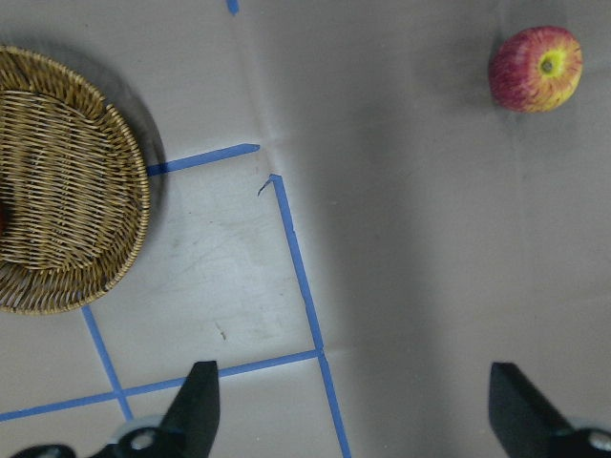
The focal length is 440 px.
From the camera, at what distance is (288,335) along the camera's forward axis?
483 millimetres

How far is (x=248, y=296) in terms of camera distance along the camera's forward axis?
472mm

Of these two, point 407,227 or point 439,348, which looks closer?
point 407,227

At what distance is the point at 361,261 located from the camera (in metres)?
0.464

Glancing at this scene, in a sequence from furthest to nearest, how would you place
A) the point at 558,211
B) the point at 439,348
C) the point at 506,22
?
the point at 439,348, the point at 558,211, the point at 506,22

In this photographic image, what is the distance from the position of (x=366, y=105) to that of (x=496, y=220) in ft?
0.591

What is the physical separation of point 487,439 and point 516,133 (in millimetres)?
353

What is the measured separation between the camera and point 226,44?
16.26 inches

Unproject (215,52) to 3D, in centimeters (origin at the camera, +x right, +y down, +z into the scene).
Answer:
(-8.9, -16.5, 41.4)

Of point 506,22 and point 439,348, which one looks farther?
point 439,348

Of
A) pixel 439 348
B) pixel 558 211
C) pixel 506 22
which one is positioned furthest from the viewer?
pixel 439 348

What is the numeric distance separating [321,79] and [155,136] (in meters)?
0.171

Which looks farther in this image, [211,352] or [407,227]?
[211,352]

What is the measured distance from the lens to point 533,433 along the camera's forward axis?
115 millimetres

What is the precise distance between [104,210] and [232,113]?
0.528ft

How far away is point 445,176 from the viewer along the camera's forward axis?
1.458 ft

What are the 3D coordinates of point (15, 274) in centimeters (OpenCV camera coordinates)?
(-30.0, 4.7, 44.9)

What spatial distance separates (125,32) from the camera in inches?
16.10

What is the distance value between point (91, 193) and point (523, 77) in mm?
409

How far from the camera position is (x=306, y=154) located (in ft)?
1.435

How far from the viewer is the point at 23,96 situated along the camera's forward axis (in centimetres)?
41.2

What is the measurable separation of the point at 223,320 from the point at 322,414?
0.160m

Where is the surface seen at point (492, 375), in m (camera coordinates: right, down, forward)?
(0.059, 0.048, 0.144)
